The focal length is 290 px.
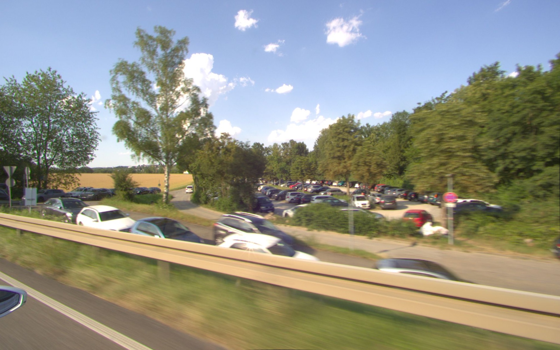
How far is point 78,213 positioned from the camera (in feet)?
59.5

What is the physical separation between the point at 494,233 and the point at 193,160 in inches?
1595

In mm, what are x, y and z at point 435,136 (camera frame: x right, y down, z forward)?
(9605, -2598, 17716)

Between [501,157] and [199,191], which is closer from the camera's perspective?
[501,157]

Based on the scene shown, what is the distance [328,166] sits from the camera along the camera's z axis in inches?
1733

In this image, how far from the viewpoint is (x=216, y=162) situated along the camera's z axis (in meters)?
33.4

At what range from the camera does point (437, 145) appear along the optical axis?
60.4 feet

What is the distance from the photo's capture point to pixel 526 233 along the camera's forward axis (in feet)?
57.4

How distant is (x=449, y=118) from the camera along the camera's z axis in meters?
18.7

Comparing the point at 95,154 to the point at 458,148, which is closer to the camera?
the point at 458,148

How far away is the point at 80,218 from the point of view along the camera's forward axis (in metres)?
16.8

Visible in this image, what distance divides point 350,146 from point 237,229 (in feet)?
101

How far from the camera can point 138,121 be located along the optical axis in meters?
25.9

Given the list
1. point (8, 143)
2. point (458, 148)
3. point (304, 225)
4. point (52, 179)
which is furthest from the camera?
point (52, 179)

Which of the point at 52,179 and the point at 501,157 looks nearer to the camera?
the point at 501,157

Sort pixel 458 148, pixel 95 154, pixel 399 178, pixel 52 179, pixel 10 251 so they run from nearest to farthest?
pixel 10 251, pixel 458 148, pixel 52 179, pixel 95 154, pixel 399 178

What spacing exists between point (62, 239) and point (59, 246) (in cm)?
76

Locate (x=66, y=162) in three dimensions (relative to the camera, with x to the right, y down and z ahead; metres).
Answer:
(-26.63, -2.16, 35.61)

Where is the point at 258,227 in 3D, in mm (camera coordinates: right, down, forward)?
(-1156, 2423, 15143)

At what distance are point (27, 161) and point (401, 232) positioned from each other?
41176 millimetres

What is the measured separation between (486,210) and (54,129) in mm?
46896

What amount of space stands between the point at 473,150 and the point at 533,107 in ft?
61.7

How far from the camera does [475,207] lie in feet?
79.8
